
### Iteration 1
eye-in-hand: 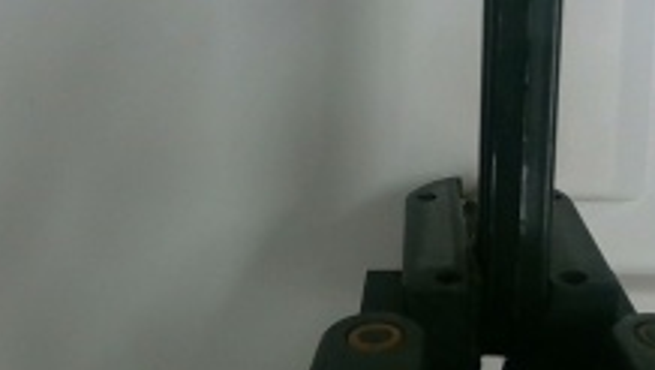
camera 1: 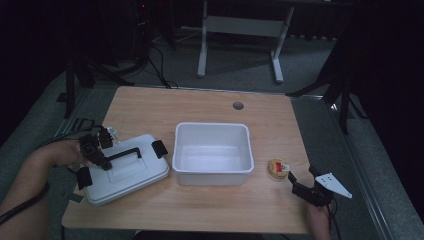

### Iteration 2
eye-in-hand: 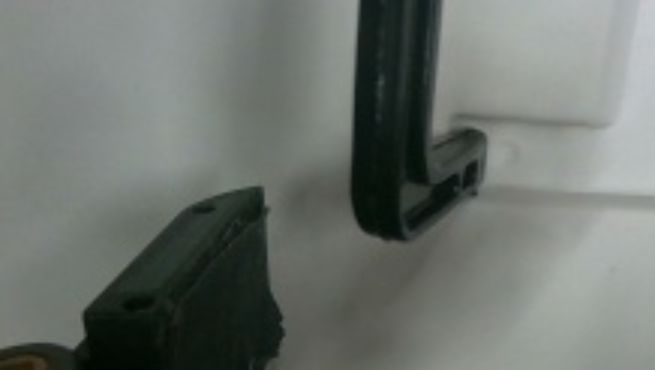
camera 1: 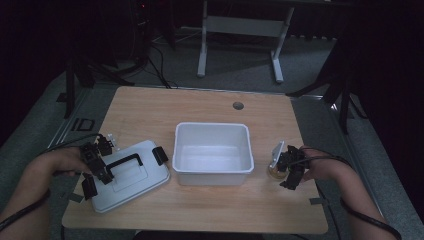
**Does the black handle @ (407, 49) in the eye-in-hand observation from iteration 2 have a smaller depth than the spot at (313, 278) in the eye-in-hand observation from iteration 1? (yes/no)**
yes

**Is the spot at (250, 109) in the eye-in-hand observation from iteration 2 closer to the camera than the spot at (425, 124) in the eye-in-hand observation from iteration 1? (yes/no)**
yes

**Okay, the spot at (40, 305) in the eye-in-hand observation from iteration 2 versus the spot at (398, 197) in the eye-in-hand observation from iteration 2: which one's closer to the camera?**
the spot at (398, 197) in the eye-in-hand observation from iteration 2

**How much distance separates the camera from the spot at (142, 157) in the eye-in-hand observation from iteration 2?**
roughly 12.0 cm

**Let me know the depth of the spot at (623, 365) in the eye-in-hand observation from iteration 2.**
roughly 13.1 cm

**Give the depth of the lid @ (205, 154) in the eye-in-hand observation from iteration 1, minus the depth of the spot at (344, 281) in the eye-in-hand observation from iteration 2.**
2.1 cm

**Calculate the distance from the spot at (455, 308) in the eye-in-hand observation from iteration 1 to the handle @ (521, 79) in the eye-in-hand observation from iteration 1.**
roughly 2.9 cm

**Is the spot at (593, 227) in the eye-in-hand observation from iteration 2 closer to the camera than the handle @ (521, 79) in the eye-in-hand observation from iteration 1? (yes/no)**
no

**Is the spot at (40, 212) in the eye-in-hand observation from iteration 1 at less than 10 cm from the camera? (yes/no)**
no

